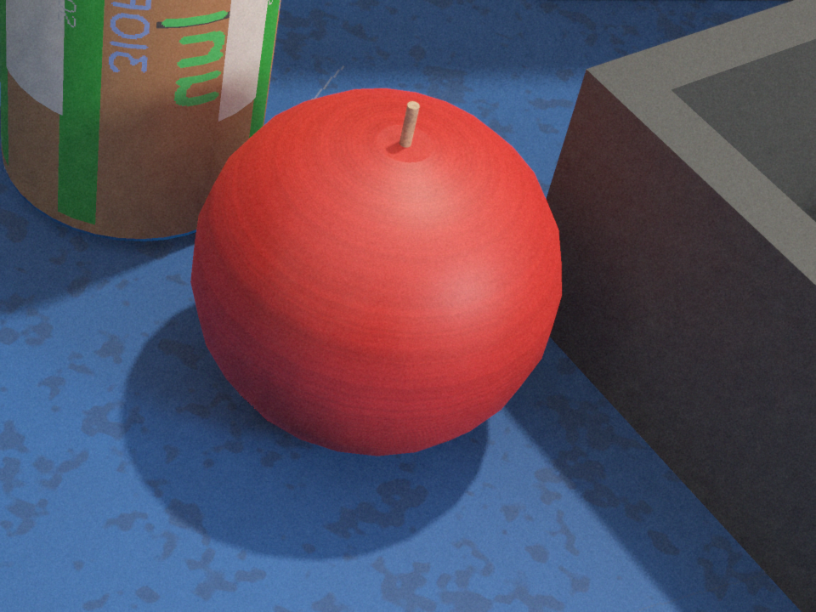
The camera's distance to the surface at (263, 273) comes out to thirty-three centimetres.
The surface at (580, 370) is at a depth of forty-one centimetres.
Looking at the surface at (189, 157) and the surface at (276, 98), the one further back is the surface at (276, 98).
The camera depth at the surface at (268, 113) is forty-five centimetres.
The distance of the surface at (773, 359) from the surface at (303, 157) is about eleven centimetres.
From the look of it, the surface at (303, 157) is thirty-three centimetres from the camera.
The range from the camera to the surface at (773, 359) is thirty-five centimetres.
